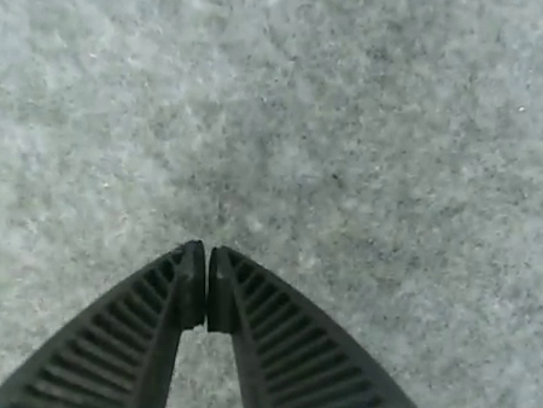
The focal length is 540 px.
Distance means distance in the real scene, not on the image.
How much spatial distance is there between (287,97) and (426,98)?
0.122 feet

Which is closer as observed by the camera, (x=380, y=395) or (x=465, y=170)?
(x=380, y=395)

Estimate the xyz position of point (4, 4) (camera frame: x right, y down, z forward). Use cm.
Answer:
(-6.6, -4.9, 13.0)

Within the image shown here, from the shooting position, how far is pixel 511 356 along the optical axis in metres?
0.153

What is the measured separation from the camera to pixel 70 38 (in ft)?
0.434

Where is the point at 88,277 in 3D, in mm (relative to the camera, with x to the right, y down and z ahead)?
(-46, 18, 138)

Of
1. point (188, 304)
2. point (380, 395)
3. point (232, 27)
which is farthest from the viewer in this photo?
point (232, 27)

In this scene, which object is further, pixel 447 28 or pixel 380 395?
pixel 447 28

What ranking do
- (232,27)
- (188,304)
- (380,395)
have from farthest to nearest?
(232,27)
(188,304)
(380,395)

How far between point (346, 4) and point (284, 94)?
29mm

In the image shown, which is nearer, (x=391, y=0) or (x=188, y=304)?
(x=188, y=304)

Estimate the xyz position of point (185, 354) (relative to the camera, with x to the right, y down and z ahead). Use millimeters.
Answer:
(-22, 38, 141)

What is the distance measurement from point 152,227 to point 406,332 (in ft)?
0.238

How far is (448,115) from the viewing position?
0.146 metres

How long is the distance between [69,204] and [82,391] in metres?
0.063

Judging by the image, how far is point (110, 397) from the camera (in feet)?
0.277

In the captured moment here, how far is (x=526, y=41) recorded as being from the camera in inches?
5.78

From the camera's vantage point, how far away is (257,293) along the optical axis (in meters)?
0.112

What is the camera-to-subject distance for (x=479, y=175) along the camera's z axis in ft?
0.486

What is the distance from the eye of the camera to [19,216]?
135 millimetres

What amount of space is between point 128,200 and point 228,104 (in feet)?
0.117

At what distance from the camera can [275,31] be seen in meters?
0.138

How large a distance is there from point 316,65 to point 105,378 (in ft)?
0.299
